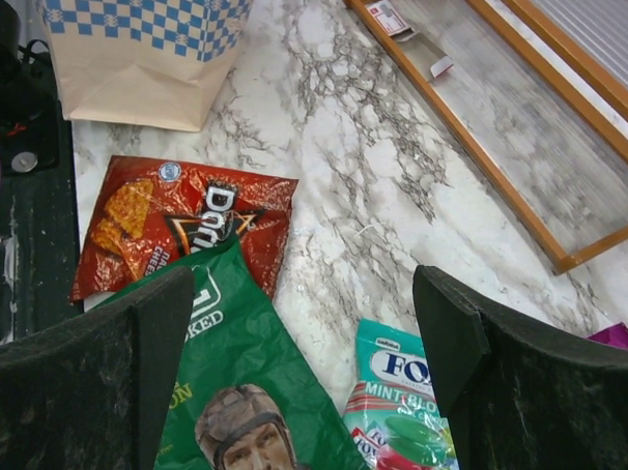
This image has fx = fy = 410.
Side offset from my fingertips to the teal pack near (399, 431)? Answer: 69 mm right.
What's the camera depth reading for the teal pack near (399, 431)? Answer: About 328 mm.
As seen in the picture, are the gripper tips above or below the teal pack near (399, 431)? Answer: Above.
